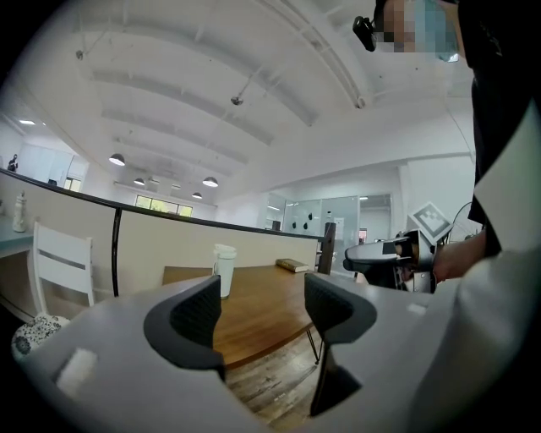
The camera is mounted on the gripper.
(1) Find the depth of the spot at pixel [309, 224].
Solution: 4.47 meters
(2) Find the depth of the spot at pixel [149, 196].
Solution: 4.25 meters
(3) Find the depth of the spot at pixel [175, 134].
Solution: 2.98 meters
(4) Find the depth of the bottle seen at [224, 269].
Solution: 0.41 meters
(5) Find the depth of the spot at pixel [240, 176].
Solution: 5.02 meters
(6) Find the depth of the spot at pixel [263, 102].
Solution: 2.28 meters
